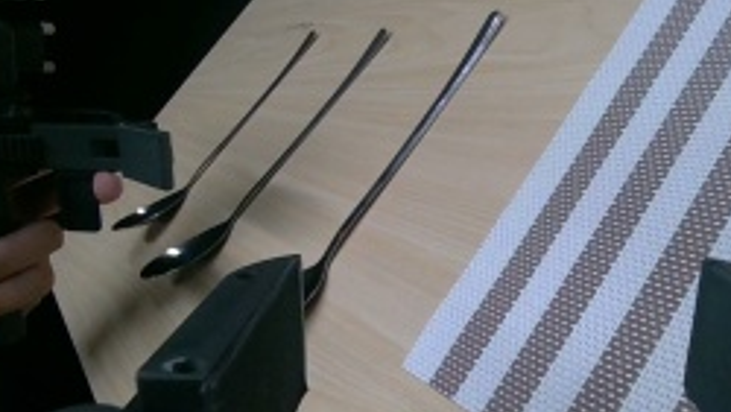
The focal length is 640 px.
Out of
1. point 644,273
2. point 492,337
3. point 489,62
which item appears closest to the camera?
point 644,273

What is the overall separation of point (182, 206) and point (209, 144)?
59 mm

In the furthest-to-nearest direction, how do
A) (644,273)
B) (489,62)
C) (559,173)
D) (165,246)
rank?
(165,246), (489,62), (559,173), (644,273)

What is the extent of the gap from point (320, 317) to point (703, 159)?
14.2cm

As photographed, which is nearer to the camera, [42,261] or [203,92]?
[42,261]

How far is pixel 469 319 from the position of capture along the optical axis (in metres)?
0.18

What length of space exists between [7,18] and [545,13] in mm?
235

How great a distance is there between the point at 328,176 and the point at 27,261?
14.3 centimetres

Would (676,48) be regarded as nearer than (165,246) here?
Yes

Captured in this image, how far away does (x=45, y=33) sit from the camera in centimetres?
31.8

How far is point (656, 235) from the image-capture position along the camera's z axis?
0.510 feet

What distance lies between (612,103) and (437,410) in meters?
0.11

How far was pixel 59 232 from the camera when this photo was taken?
31.7cm

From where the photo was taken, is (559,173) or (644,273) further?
(559,173)

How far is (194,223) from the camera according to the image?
0.39 m

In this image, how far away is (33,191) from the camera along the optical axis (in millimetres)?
328

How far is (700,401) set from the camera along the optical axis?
0.09m

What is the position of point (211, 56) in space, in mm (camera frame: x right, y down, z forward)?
(-141, -139, 625)

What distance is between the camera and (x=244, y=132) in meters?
0.43

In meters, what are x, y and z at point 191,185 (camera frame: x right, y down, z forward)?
(-0.112, -0.013, 0.432)

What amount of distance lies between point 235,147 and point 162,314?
0.13 m

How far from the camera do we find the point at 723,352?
3.34 inches

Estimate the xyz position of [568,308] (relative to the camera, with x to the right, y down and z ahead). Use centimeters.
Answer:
(5.3, 2.7, 16.1)
